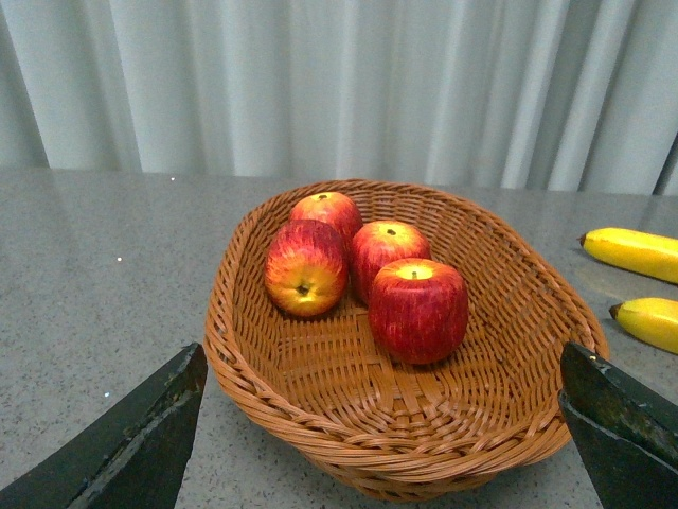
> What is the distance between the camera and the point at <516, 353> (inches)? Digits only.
11.3
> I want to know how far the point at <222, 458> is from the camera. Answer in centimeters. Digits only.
23.3
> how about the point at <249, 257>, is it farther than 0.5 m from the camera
no
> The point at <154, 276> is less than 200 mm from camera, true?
no
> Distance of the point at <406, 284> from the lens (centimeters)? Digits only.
26.5
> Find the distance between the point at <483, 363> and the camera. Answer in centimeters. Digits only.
29.5
